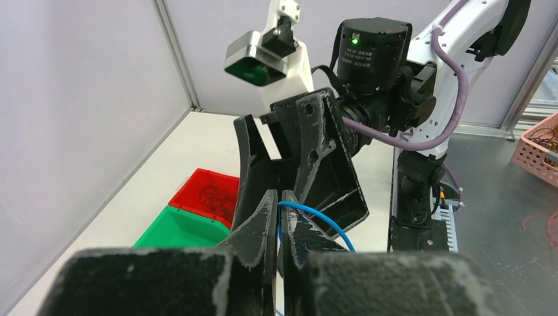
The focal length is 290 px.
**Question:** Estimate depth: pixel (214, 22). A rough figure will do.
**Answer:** 85 cm.

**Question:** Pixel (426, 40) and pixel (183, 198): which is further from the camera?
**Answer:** Pixel (183, 198).

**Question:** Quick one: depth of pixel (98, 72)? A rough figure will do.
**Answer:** 70 cm.

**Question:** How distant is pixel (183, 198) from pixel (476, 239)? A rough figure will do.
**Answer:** 64 cm.

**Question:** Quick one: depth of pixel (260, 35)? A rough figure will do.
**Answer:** 22 cm.

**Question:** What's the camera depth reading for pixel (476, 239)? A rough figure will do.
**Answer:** 58 cm.

